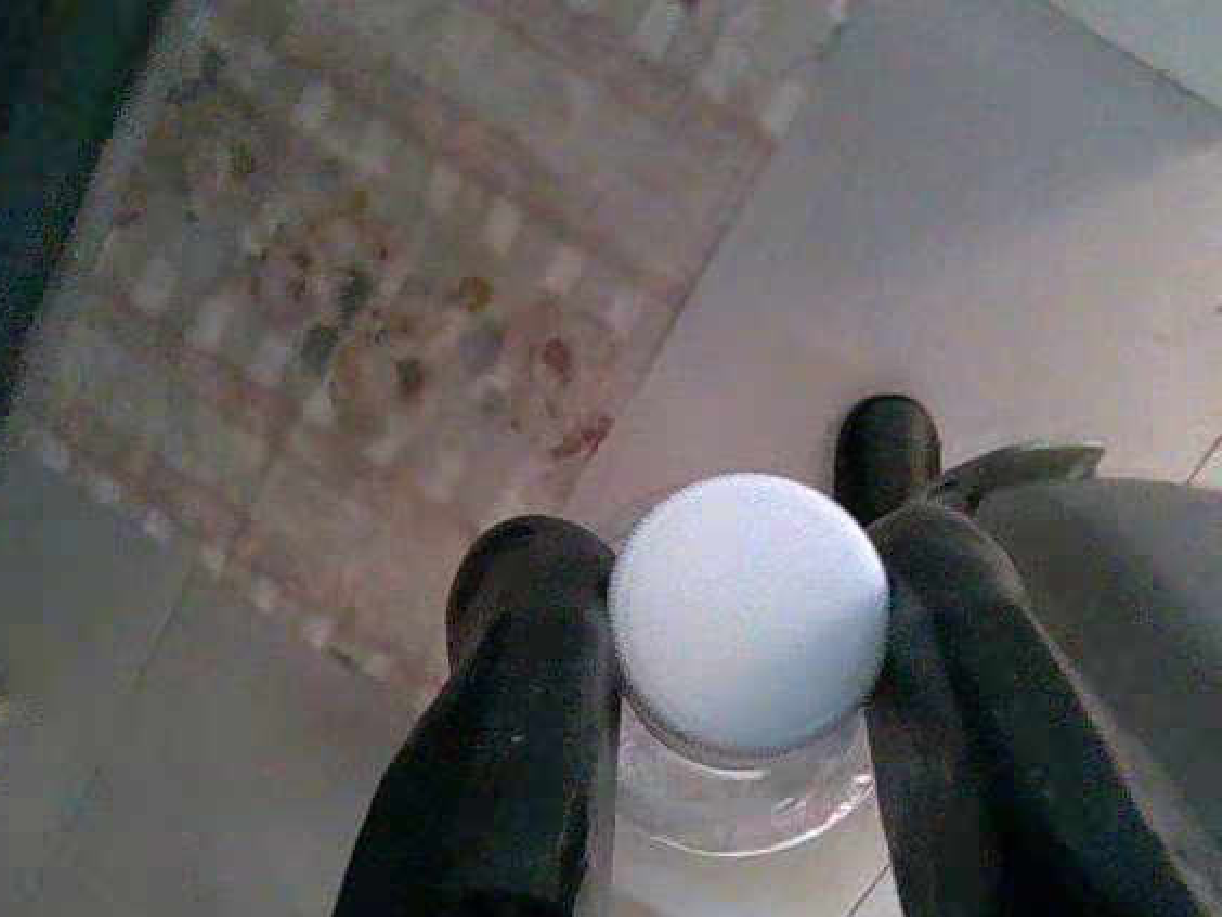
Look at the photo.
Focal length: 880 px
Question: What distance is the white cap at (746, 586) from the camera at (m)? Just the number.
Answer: 0.085

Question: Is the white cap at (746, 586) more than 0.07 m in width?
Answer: Nope.

